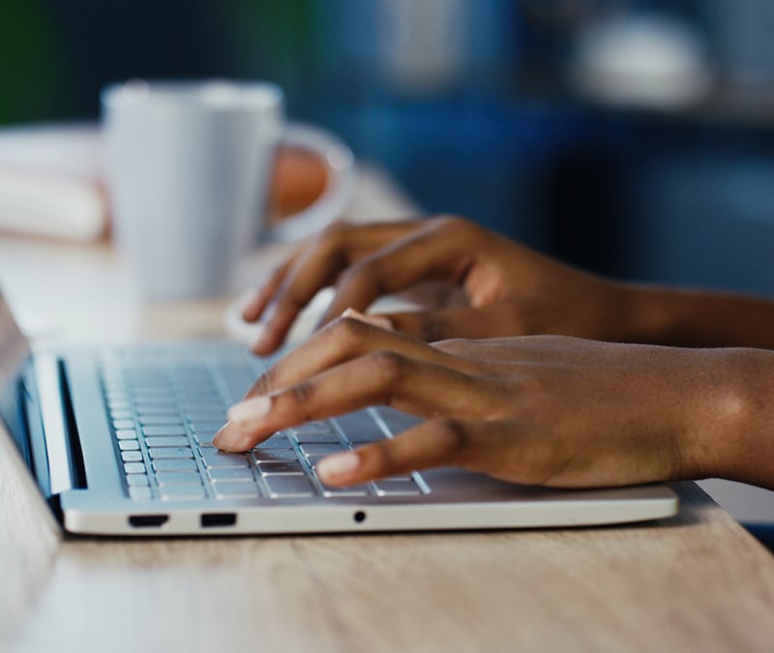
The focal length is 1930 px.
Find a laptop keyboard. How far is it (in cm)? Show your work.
Pixel: (193, 415)
Edge pixels: (106, 403), (426, 485)
Apparent size = √((426 - 106)² + (485 - 403)²) = 330 px
Real size ≈ 10.9 cm
Distance = focal length · real size / apparent size = 1930 · 10.9 / 330 = 63.7 cm
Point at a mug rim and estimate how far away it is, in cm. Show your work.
Pixel: (193, 95)
Edge pixels: (100, 93), (283, 95)
Apparent size = √((283 - 100)² + (95 - 93)²) = 183 px
Real size ≈ 9.4 cm
Distance = focal length · real size / apparent size = 1930 · 9.4 / 183 = 99.1 cm
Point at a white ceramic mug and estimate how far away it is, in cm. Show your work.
Pixel: (204, 179)
Edge pixels: (111, 206), (340, 140)
Apparent size = √((340 - 111)² + (206 - 140)²) = 238 px
Real size ≈ 11.5 cm
Distance = focal length · real size / apparent size = 1930 · 11.5 / 238 = 93.3 cm
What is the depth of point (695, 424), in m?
0.616
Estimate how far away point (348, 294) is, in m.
0.759
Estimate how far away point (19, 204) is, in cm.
111.5
